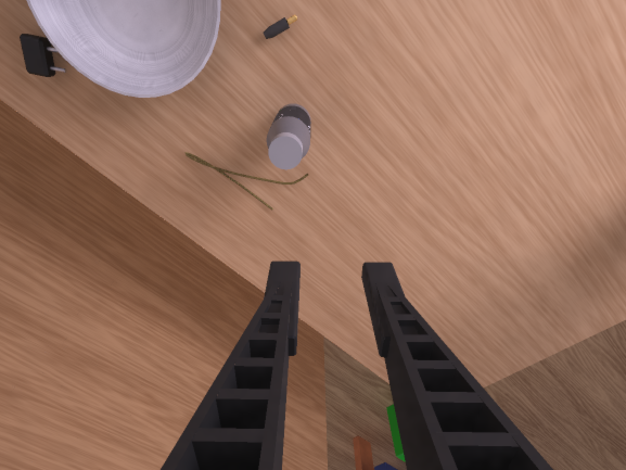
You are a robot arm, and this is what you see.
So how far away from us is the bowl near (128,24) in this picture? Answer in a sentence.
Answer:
The depth of the bowl near (128,24) is 341 mm.
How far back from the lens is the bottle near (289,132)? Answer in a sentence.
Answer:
Measured from the camera, the bottle near (289,132) is 292 mm away.
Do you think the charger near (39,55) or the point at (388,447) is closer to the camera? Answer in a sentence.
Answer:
For the charger near (39,55) versus the point at (388,447), closer to the camera is the charger near (39,55).
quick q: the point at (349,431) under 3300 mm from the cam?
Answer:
Yes
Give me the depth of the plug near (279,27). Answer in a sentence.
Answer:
The depth at the plug near (279,27) is 337 mm.
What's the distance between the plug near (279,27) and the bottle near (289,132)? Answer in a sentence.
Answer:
In the real scene, the plug near (279,27) and the bottle near (289,132) are separated by 131 mm, point to point.
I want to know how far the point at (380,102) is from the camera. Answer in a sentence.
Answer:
Measured from the camera, the point at (380,102) is 384 mm away.
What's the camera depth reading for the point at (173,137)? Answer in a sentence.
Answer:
Relative to the camera, the point at (173,137) sits at a depth of 405 mm.
